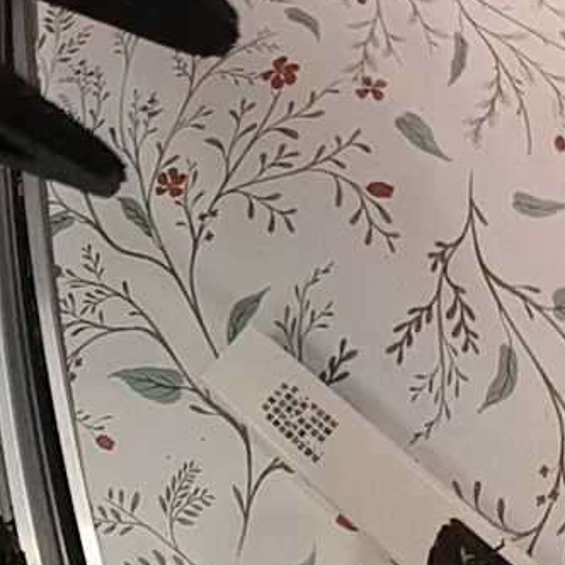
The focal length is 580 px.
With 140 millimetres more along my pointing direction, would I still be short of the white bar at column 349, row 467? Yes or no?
no
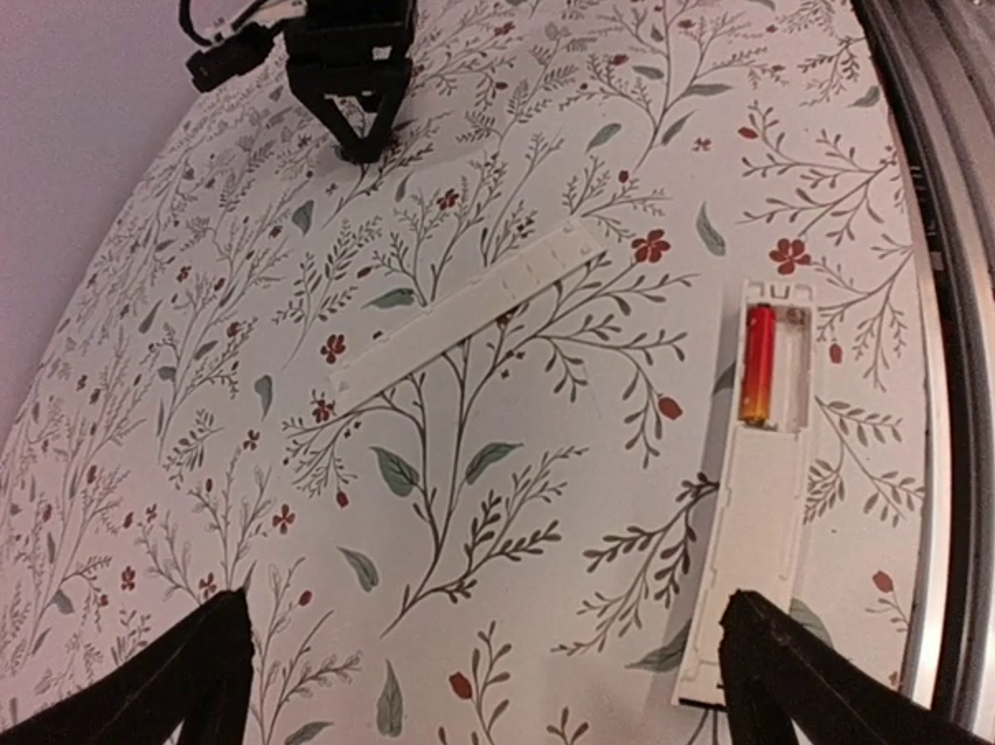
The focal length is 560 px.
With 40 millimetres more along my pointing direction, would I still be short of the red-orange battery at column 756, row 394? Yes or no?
yes
